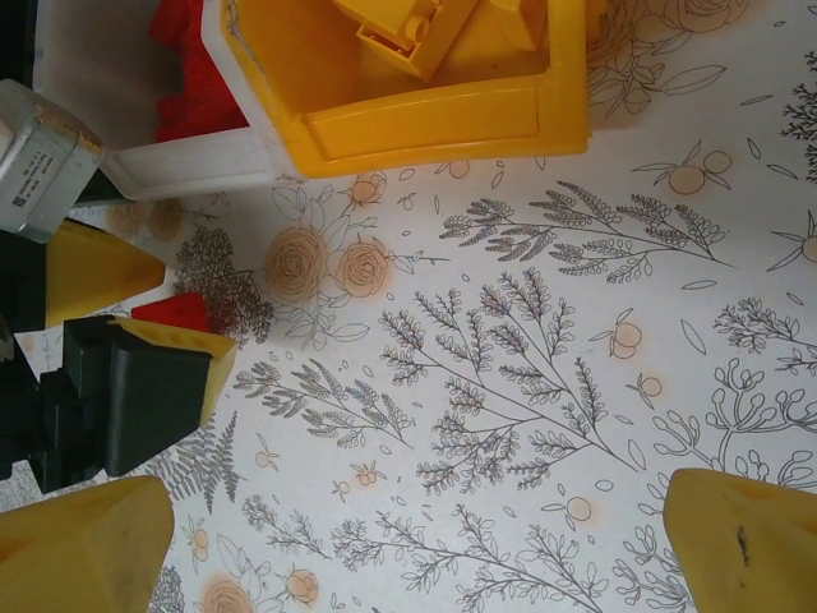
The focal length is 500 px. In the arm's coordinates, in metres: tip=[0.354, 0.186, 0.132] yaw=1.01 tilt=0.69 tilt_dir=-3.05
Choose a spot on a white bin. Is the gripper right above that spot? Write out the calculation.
White bin: at (100, 67)
Going straight down, the gripper lands at: (548, 418)
Gap right in the image ≈ -0.198 m
Gap up in the image ≈ 0.171 m
Image right, in the arm's axes = (cos(yaw), sin(yaw)) = (cos(1.01), sin(1.01)) = (0.532, 0.847)
Image up, in the arm's axes = (-sin(yaw), cos(yaw)) = (-0.847, 0.532)
Move = gap right × image right + gap up × image up = -0.198 × (0.532, 0.847) + 0.171 × (-0.847, 0.532) = (-0.250, -0.077) m
Goal = tip + move = (0.354, 0.186) + (-0.250, -0.077) = (0.104, 0.109) m
Distance to move = √((-0.250)² + (-0.077)²) = 0.262 m
Lined up (within 0.02 m)? 0.262 ≥ 0.02, so no
